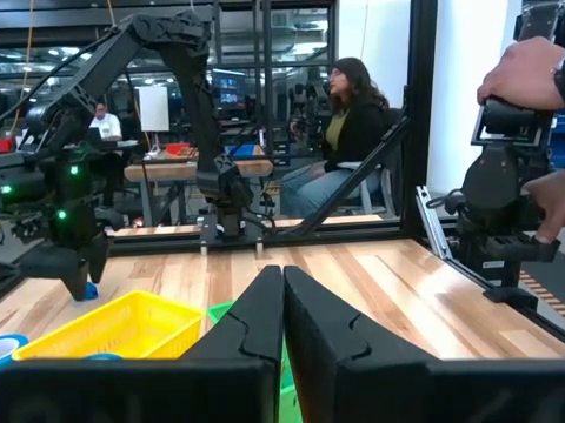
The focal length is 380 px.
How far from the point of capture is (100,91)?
49.7 cm

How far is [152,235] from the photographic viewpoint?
78.2cm

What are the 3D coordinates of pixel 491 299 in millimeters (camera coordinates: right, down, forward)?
(280, 119, 537)

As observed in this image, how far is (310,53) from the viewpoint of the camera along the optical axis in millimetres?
4198

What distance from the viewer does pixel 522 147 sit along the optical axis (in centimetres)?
41.1

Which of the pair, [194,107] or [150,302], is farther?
[194,107]

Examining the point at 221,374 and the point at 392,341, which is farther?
the point at 392,341

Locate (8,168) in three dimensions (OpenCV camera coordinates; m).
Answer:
(-0.328, -0.052, 0.426)

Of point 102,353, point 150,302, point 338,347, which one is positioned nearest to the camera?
point 338,347

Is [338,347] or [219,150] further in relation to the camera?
[219,150]

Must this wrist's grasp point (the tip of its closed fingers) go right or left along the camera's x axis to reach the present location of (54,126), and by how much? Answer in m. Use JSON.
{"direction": "left", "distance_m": 0.288}

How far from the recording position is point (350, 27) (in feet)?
13.375

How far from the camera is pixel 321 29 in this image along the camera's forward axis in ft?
13.649

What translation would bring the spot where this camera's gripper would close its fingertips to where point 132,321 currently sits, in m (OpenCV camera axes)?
(-0.180, 0.112, 0.330)

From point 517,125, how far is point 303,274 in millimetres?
393

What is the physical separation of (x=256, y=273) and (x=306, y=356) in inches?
22.02

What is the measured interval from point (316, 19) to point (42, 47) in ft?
9.324

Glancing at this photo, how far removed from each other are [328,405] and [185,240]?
716 mm

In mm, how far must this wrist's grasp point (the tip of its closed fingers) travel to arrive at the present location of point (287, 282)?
18

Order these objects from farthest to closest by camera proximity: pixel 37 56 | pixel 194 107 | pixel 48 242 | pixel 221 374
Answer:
pixel 37 56 → pixel 194 107 → pixel 48 242 → pixel 221 374

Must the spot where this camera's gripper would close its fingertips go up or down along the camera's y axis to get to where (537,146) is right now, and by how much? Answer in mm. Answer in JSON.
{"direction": "up", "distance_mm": 86}

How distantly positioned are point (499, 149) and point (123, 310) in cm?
44.7

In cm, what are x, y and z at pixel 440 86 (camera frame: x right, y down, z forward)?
(140.4, -112.1, 354.2)

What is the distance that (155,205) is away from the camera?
2.088 metres

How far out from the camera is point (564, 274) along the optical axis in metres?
2.428

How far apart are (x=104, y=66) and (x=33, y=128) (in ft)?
0.415

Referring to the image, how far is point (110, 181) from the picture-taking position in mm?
3482
